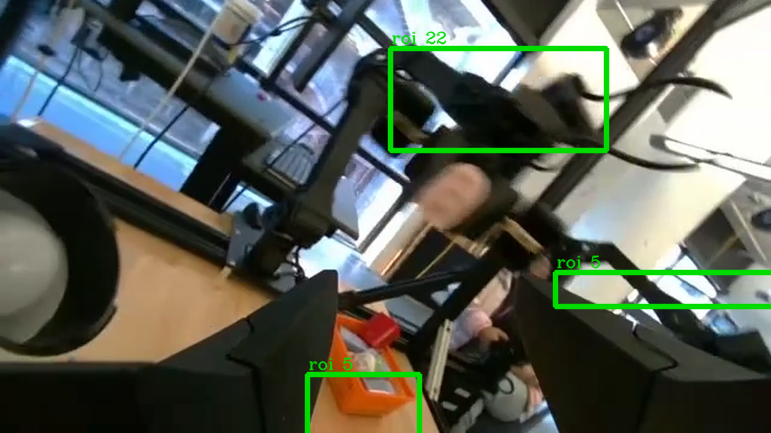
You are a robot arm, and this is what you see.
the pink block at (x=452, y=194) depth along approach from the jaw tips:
15.2 centimeters.
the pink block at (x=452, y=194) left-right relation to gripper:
Right.
